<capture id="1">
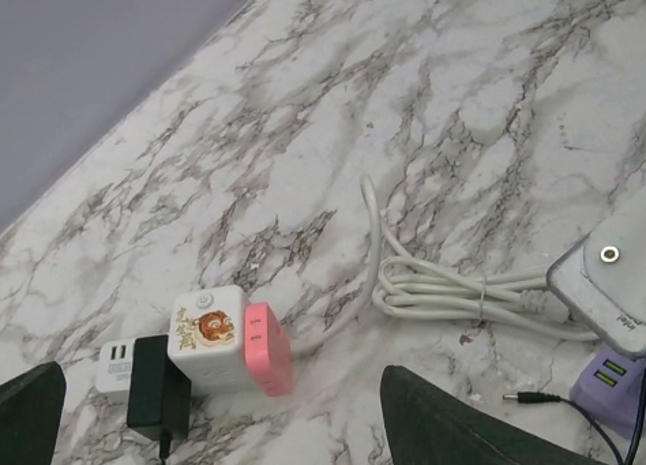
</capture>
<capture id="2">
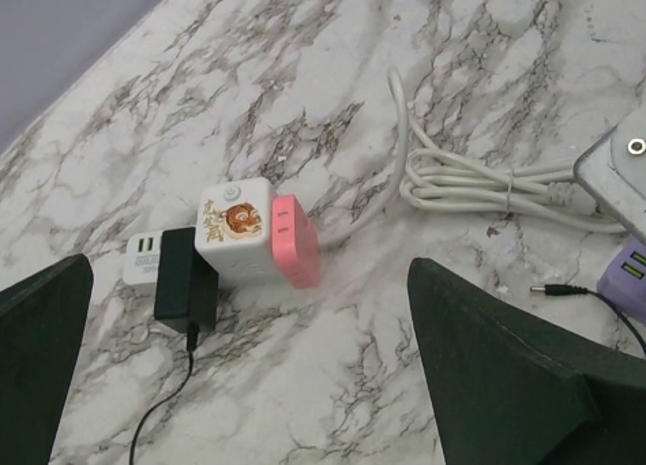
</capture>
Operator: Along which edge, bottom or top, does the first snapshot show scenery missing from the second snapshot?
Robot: Top.
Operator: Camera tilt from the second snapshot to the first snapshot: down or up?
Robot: Up.
